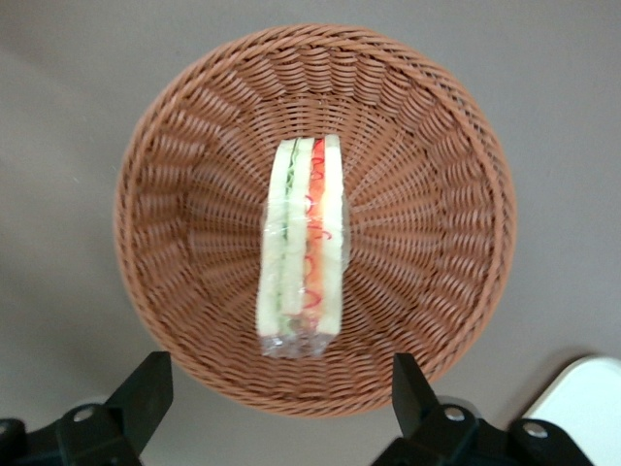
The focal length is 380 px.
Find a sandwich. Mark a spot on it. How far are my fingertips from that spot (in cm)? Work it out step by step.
Where the fingertips would meet: pixel (285, 358), depth: about 16.3 cm
Sandwich: pixel (303, 248), depth: about 22.9 cm
Forward = object depth - fingertip depth = 22.9 - 16.3 = 6.6 cm
Right of the fingertips: about 0.6 cm
Down from the fingertips: about -4.6 cm
Distance = sqrt(forward^2 + right^2 + down^2) = sqrt(6.6^2 + 0.6^2 + (-4.6)^2) = 8.1 cm
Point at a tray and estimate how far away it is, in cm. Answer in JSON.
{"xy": [582, 409], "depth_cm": 35.6}
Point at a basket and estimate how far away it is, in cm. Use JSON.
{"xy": [427, 127], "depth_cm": 28.0}
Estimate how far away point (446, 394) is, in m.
0.359
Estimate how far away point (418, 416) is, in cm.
11.3
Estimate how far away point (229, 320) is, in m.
0.334
